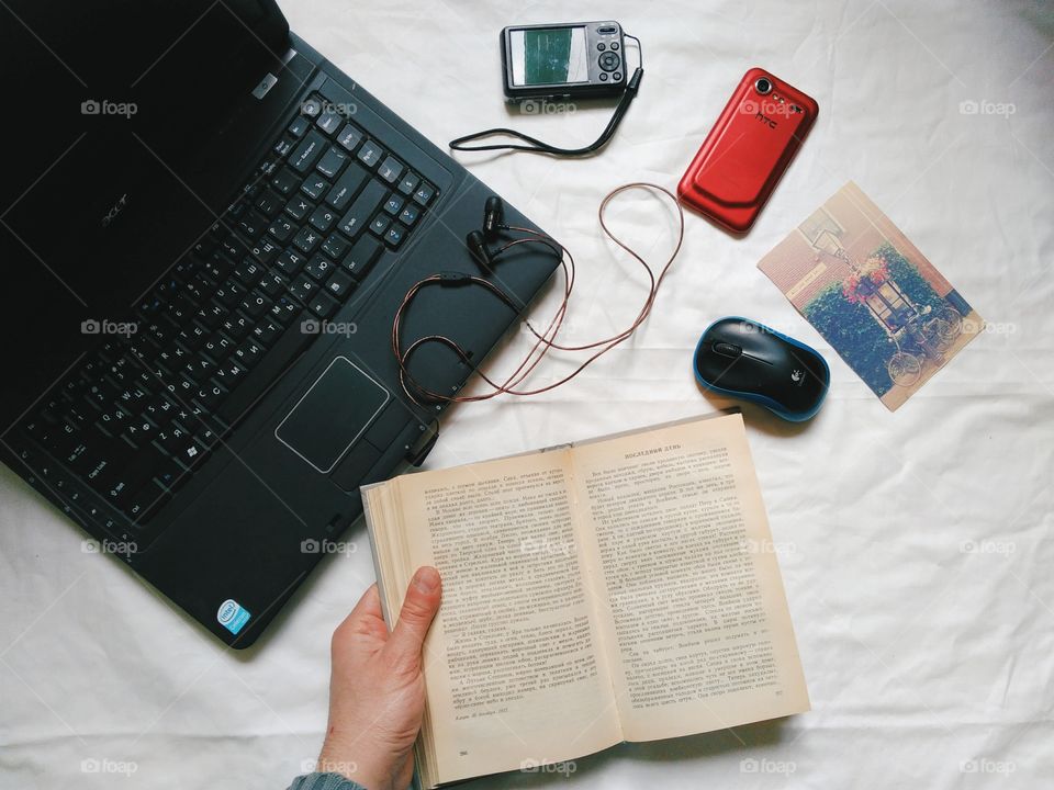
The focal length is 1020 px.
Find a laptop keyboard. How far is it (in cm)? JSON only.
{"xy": [226, 319], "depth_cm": 67.4}
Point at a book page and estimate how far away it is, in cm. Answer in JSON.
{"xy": [687, 580], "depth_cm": 71.1}
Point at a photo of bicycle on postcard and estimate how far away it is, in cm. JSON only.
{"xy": [872, 294], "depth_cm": 75.4}
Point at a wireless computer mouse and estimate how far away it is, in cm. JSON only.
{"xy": [762, 368], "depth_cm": 71.7}
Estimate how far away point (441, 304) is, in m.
0.698
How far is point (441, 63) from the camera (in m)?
0.763
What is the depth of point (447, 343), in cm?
69.7
